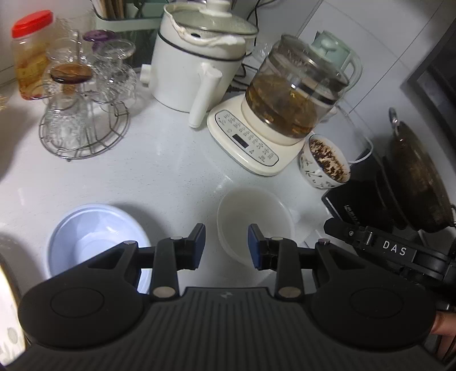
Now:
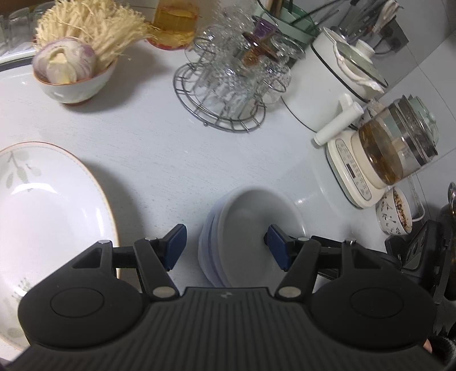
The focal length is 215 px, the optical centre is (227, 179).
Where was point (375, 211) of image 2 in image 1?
[298, 170]
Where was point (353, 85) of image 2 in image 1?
[206, 50]
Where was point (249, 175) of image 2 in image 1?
[114, 193]
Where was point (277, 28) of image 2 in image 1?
[111, 34]
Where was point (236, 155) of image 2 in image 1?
[98, 178]
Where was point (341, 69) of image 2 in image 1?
[185, 41]
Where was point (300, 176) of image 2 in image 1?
[176, 170]
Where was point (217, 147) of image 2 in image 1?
[80, 178]
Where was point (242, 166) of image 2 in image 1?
[106, 187]
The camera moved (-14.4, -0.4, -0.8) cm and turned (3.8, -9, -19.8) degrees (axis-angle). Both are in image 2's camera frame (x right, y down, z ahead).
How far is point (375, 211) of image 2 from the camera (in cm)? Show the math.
Match in image 1: (298, 170)
Lens distortion: too large to triangulate
Estimated depth: about 41.8 cm
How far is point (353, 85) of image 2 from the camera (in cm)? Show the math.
Match in image 1: (206, 50)
Lens distortion: too large to triangulate
Estimated depth: about 30.3 cm
